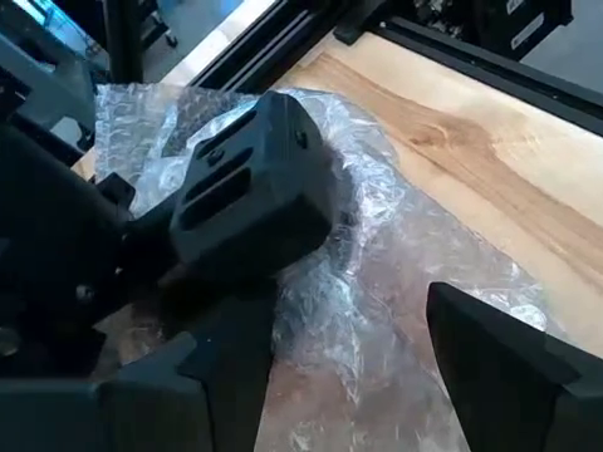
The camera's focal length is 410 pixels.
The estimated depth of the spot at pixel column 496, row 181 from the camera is 205 millimeters.
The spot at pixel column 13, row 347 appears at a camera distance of 113 millimeters.
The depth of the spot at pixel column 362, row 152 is 125 millimeters.
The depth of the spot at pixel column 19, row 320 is 114 millimeters.
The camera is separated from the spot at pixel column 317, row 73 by 339 millimeters.
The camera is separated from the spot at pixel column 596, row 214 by 172 millimeters.
